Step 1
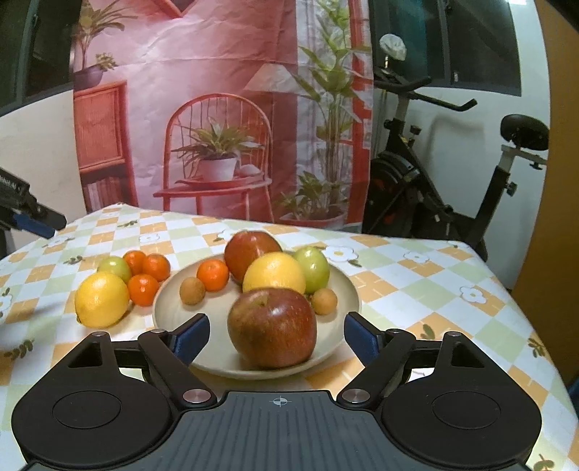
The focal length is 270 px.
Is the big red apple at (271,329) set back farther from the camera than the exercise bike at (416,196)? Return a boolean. false
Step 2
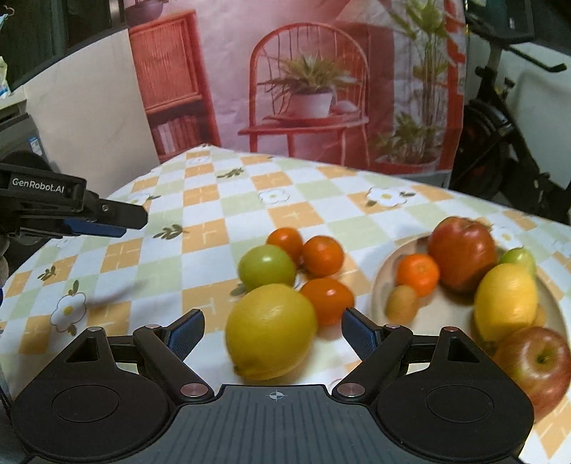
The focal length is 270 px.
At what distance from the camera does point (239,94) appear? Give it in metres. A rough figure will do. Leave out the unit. 0.72
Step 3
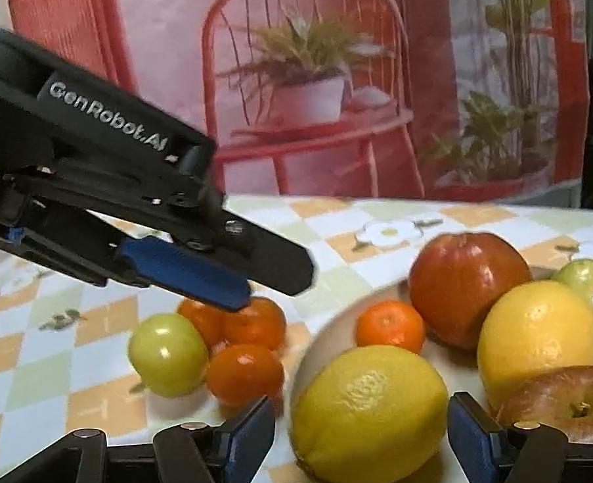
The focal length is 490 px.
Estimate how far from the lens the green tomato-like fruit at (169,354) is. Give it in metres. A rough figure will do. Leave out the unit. 0.25
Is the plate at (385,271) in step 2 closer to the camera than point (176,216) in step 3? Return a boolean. false
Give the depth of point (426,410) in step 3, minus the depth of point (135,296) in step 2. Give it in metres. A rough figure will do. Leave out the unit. -0.08
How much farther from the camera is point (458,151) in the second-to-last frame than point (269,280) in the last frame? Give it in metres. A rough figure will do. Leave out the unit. 0.84
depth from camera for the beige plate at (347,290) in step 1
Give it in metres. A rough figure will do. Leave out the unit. 0.26
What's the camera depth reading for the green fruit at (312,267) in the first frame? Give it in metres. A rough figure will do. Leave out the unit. 0.27
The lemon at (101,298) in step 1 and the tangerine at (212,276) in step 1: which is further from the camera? tangerine
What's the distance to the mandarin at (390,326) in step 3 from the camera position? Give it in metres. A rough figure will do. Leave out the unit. 0.24
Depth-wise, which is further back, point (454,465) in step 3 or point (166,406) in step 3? point (166,406) in step 3
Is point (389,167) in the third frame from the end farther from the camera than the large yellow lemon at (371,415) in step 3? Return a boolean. true
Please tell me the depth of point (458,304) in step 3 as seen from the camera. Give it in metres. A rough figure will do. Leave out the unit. 0.23
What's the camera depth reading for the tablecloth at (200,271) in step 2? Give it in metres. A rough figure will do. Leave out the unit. 0.26
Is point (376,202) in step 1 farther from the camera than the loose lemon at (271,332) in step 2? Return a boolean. true
